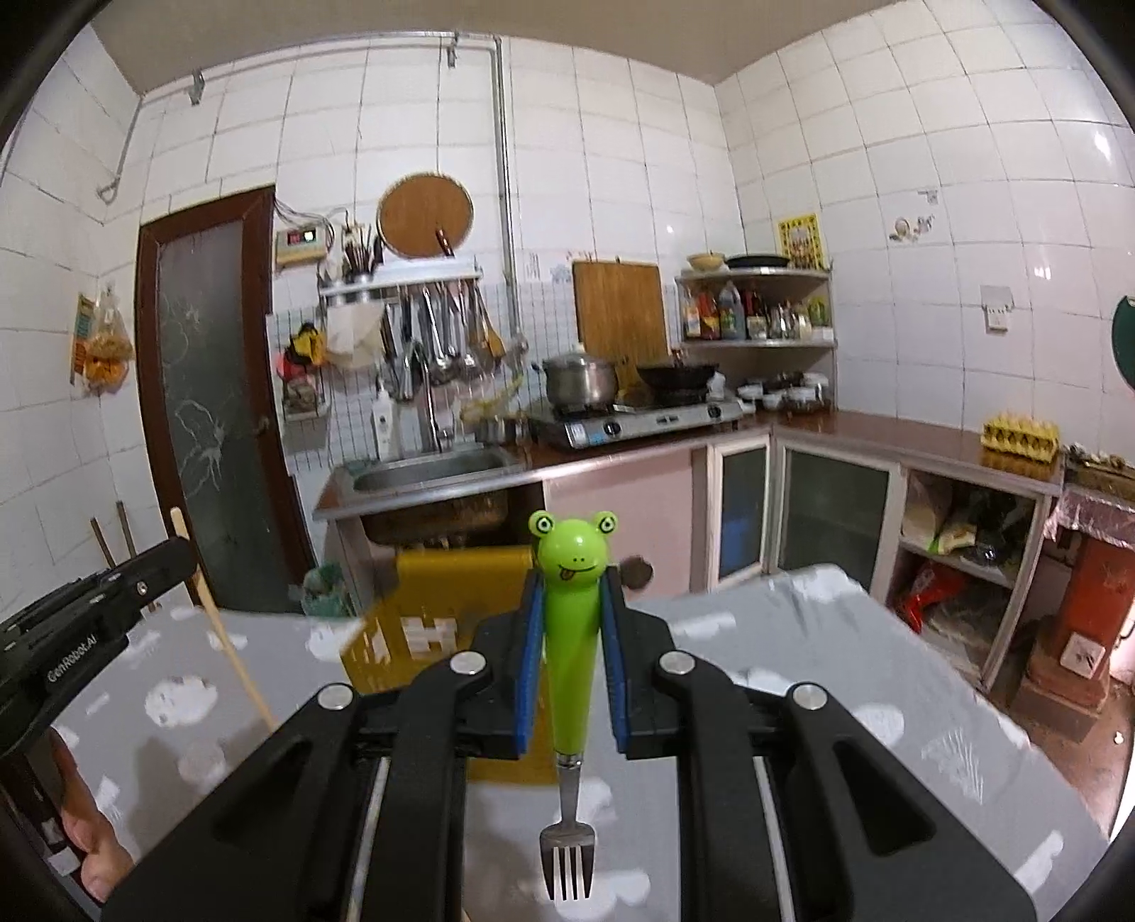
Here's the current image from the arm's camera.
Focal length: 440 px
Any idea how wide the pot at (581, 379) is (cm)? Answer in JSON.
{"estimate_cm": 23.7}
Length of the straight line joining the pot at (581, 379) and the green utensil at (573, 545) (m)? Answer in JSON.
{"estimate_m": 1.297}
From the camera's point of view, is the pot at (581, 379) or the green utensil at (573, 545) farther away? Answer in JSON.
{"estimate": "pot"}
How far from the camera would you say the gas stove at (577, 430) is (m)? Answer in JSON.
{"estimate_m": 1.271}
